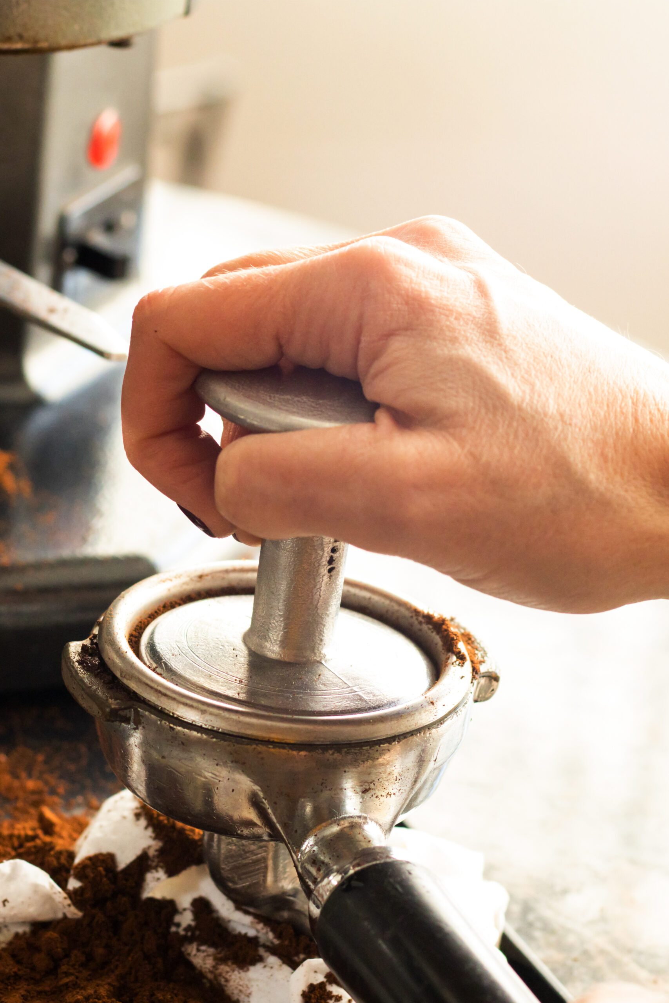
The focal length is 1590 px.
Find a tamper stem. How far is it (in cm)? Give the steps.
Pixel: (297, 598)
Edges: (281, 660), (313, 536)
Size in the image = √((313 - 281)² + (660 - 536)²) = 128 px
Actual size ≈ 2.4 cm
Distance = focal length · actual size / size in the image = 1590 · 2.4 / 128 = 29.8 cm
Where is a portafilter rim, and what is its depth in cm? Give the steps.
Pixel: (266, 717)
Edges: (97, 639), (470, 690)
Size in the image = √((470 - 97)² + (690 - 639)²) = 376 px
Actual size ≈ 6.9 cm
Distance = focal length · actual size / size in the image = 1590 · 6.9 / 376 = 29.2 cm
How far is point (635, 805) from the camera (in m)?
0.437
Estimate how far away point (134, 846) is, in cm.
34.8
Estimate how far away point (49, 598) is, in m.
0.434
